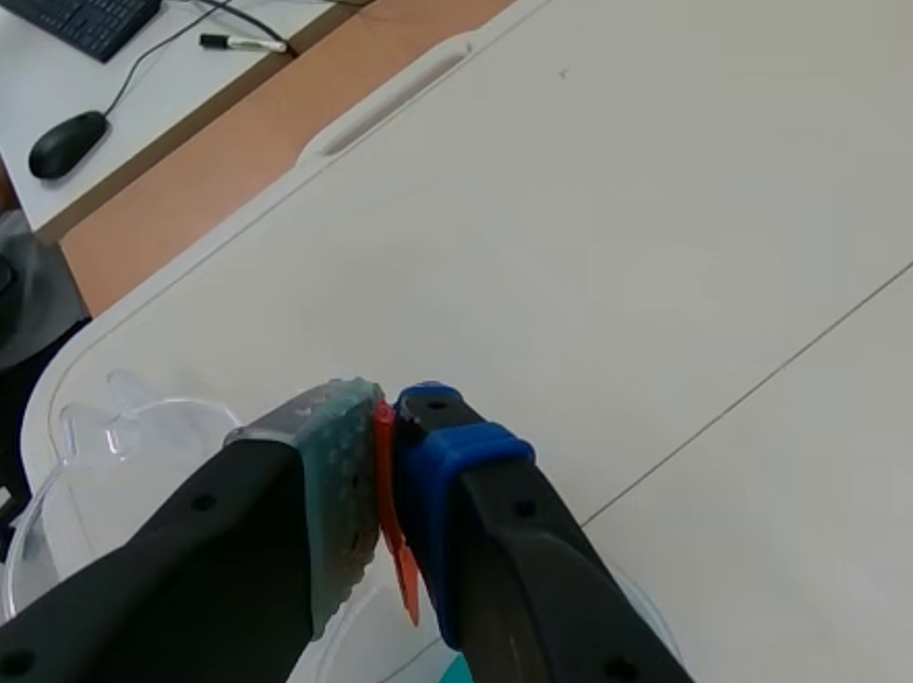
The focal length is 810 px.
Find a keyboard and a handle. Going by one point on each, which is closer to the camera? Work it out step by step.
Keyboard: pixel (79, 5), depth ≈ 108.6 cm
Handle: pixel (439, 58), depth ≈ 46.8 cm
Comparison: 46.8 < 108.6
Answer: handle
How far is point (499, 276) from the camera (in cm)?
36.8
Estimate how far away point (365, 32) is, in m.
0.874
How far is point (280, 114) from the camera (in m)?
0.854
